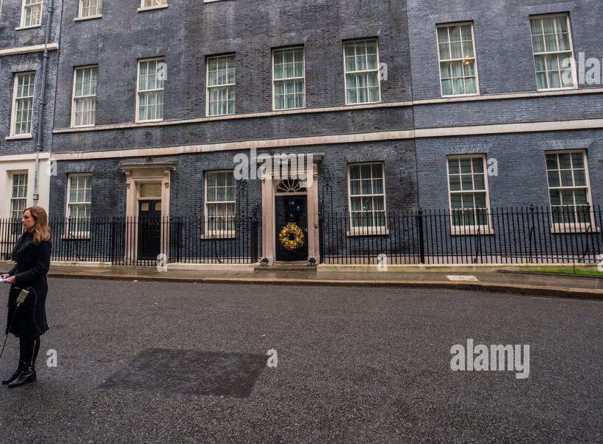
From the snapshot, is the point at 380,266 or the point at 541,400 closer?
the point at 541,400

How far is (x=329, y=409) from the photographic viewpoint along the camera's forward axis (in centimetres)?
343

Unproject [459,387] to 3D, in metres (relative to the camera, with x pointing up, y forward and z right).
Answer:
(-1.59, 3.98, 1.50)

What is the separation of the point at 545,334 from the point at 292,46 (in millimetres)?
13054

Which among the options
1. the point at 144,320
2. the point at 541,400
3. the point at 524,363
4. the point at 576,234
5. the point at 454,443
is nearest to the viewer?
the point at 454,443

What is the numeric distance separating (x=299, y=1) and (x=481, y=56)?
7.15m

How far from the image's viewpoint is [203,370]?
4.27 m

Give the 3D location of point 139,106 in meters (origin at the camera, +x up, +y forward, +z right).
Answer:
(4.96, 15.93, -7.00)

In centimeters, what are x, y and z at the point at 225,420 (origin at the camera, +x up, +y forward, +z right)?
(-158, 317, -63)

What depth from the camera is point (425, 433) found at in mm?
3079

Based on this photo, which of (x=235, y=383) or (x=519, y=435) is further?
(x=235, y=383)

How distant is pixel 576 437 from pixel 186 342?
4148 millimetres

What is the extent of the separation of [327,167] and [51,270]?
10611mm

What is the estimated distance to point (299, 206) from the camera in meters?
14.5

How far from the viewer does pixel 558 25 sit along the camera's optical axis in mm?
14037

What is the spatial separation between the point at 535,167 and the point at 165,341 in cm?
1303

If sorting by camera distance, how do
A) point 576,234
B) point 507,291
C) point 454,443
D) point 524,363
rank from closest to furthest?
1. point 454,443
2. point 524,363
3. point 507,291
4. point 576,234

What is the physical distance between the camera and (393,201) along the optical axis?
14.0 m

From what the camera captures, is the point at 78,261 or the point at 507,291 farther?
the point at 78,261

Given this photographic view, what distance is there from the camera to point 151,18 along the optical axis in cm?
1605

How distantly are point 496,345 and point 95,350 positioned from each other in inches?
199

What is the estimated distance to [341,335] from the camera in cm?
572

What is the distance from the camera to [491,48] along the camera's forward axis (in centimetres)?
1402
